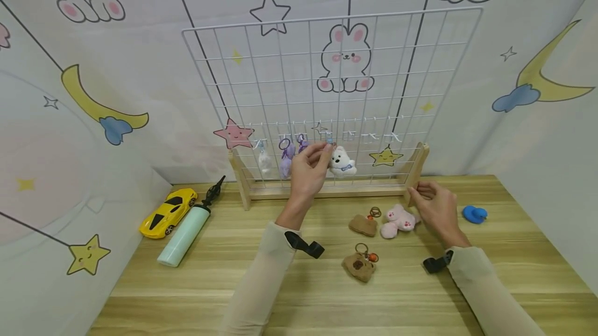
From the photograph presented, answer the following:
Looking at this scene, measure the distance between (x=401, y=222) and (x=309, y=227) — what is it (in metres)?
0.224

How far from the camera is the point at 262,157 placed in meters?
0.529

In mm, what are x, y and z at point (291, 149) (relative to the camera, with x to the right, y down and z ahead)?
(-25, -46, 512)

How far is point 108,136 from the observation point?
51.7 cm

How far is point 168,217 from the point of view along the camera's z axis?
59.4 cm

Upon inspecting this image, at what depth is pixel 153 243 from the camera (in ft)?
1.913

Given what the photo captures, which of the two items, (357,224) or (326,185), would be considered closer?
(357,224)

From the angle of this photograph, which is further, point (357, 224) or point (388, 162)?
point (388, 162)

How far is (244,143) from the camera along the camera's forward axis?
0.614 m

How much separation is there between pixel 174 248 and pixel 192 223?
71mm

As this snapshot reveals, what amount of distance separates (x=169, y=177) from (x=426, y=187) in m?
0.725

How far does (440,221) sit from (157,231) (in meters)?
0.664

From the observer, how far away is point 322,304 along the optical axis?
46.1 centimetres

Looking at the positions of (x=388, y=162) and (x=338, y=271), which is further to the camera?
(x=388, y=162)

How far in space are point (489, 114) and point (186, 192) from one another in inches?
31.89

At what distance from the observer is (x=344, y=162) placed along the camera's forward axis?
1.509 ft

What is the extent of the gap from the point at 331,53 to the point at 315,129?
0.562 feet

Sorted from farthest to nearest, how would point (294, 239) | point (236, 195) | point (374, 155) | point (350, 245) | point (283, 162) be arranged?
point (236, 195), point (374, 155), point (350, 245), point (283, 162), point (294, 239)

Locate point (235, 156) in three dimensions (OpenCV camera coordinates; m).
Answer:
(-0.165, -0.030, 0.560)

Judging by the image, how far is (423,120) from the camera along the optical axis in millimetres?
537

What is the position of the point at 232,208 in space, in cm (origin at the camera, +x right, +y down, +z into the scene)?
(-20.1, 12.8, 65.5)

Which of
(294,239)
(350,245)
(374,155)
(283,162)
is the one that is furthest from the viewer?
(374,155)

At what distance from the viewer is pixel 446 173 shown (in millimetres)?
697
